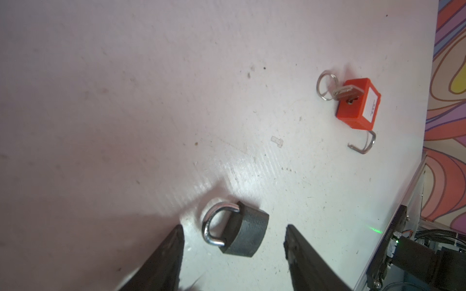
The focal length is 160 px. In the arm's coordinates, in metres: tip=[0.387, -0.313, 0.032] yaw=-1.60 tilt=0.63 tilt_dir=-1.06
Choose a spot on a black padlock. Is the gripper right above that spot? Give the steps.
Black padlock: pixel (240, 239)
Going straight down, the gripper lands at: (217, 219)
Offset right in the picture ≈ 0.011 m
Offset up in the picture ≈ -0.012 m
Picture right, in the arm's axes = (cos(yaw), sin(yaw)) = (cos(-1.60), sin(-1.60)) = (-0.029, -1.000)
Picture up, in the arm's axes = (-sin(yaw), cos(yaw)) = (1.000, -0.029)
Move = offset right × picture right + offset up × picture up = 0.011 × (-0.029, -1.000) + (-0.012) × (1.000, -0.029) = (-0.012, -0.011) m
New position = tip + move = (0.387, -0.313) + (-0.012, -0.011) = (0.375, -0.324) m
Distance to move = √((-0.012)² + (-0.011)²) = 0.016 m
Lined up (within 0.02 m)? 0.016 < 0.02, so yes
